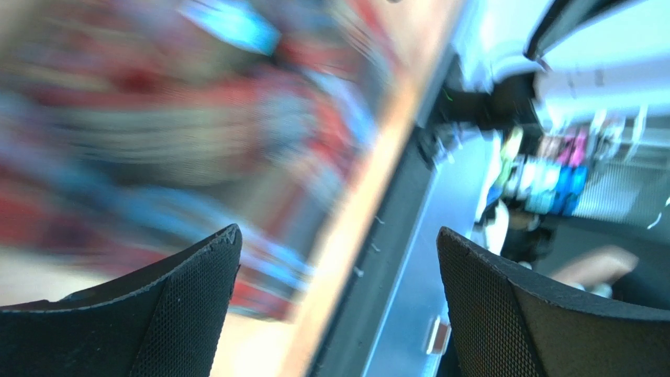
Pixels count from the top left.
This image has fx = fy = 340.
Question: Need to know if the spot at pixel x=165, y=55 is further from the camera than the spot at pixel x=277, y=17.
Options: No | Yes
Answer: No

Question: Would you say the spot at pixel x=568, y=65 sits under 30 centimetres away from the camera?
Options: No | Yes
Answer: No

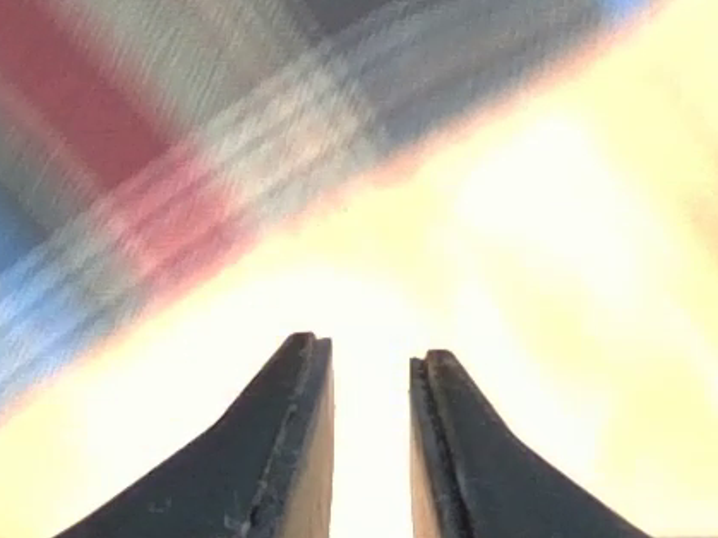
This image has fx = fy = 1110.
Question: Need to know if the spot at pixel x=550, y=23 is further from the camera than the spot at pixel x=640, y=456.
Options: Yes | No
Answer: No

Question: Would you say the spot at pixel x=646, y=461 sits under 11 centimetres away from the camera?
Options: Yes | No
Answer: No

